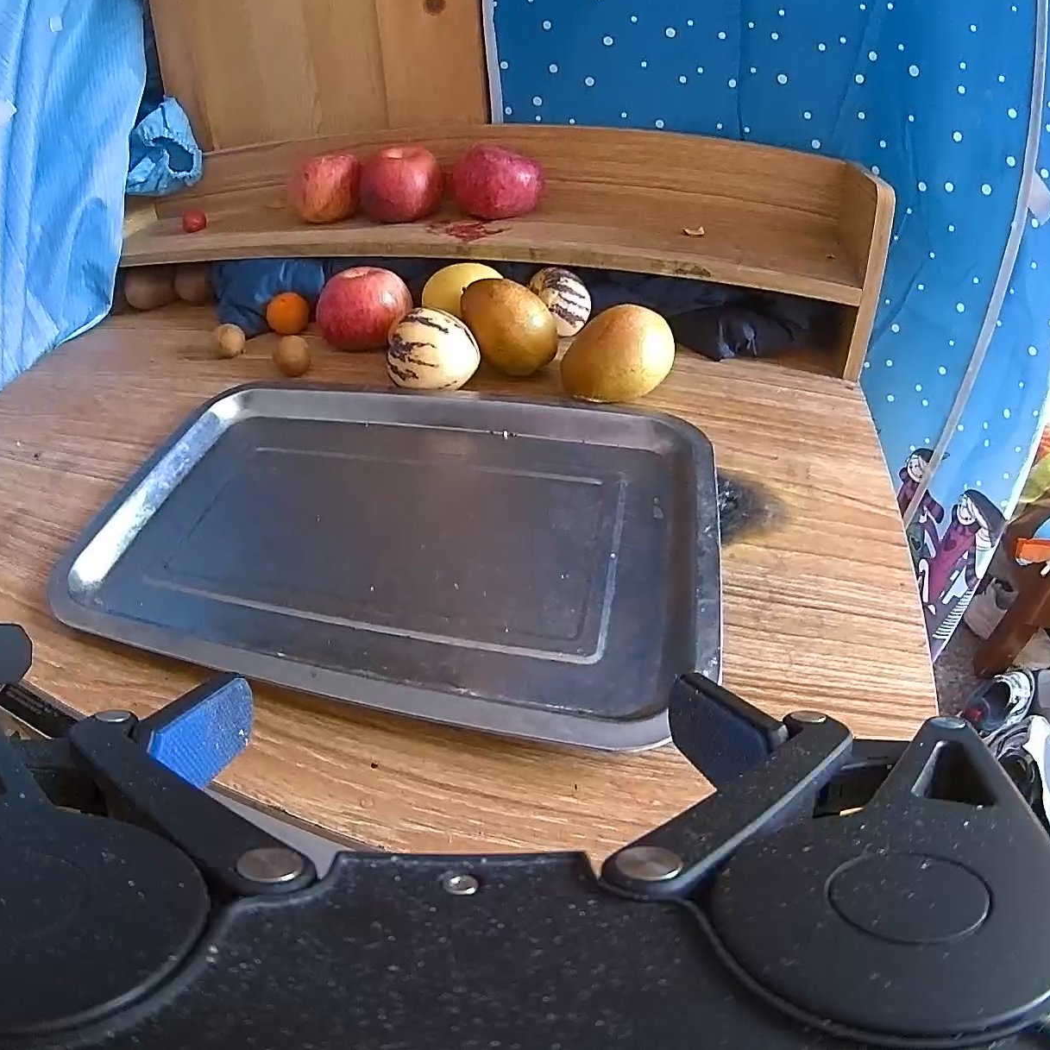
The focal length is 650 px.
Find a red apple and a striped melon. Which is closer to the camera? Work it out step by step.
Red apple: at (363, 306), depth ≈ 42.0 cm
Striped melon: at (432, 349), depth ≈ 36.1 cm
Depths: 36.1 < 42.0
Closer: striped melon
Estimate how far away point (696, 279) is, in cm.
40.2
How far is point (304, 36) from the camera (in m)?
0.453
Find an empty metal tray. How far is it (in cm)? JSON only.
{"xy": [152, 499], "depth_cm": 33.4}
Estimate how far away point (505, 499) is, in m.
0.316
